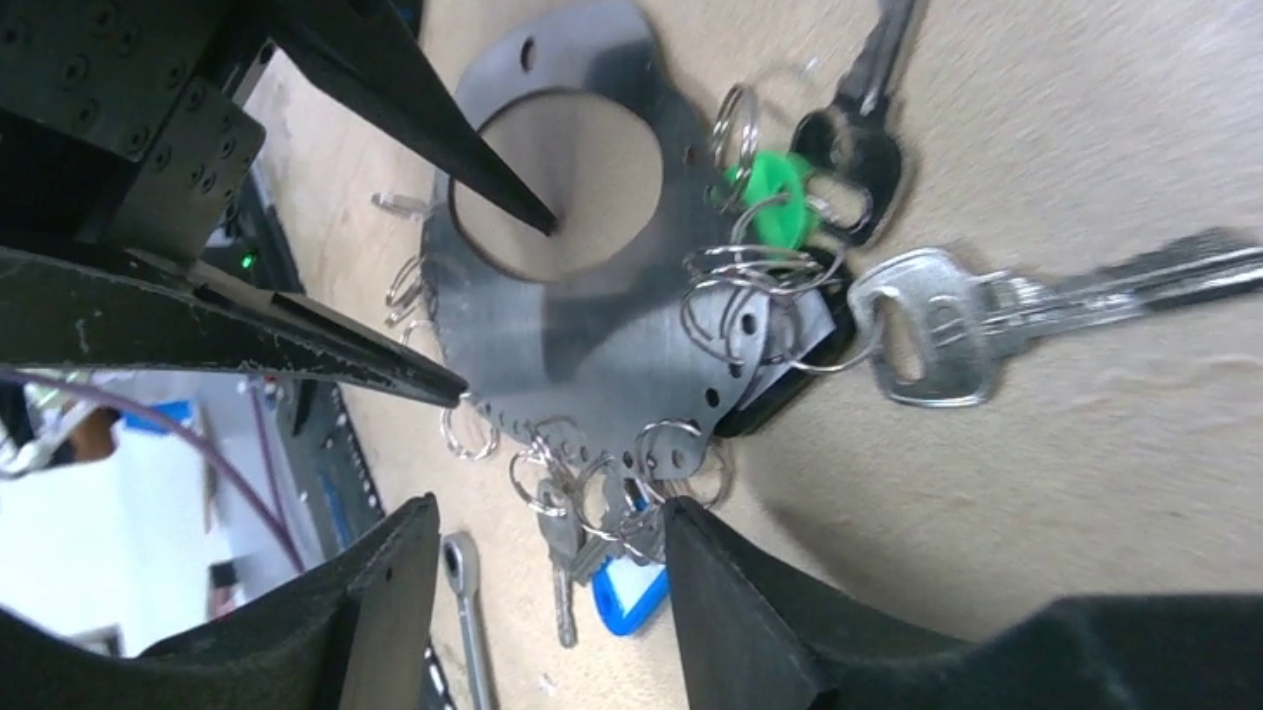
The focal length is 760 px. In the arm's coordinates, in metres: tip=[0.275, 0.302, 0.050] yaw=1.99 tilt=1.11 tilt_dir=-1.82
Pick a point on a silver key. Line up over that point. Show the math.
Silver key: pixel (978, 317)
Where the gripper would land: (690, 453)
Error right in the image ≈ 0.058 m
Error up in the image ≈ 0.039 m
Image right, in the arm's axes = (cos(yaw), sin(yaw)) = (cos(1.99), sin(1.99)) = (-0.407, 0.913)
Image up, in the arm's axes = (-sin(yaw), cos(yaw)) = (-0.913, -0.407)
Move = error right × image right + error up × image up = 0.058 × (-0.407, 0.913) + 0.039 × (-0.913, -0.407) = (-0.059, 0.037) m
Target = tip + move = (0.275, 0.302) + (-0.059, 0.037) = (0.216, 0.339) m
Length of the move = √((-0.059)² + 0.037²) = 0.070 m
Lined up before moving (within 0.02 m)? 0.070 ≥ 0.02, so no
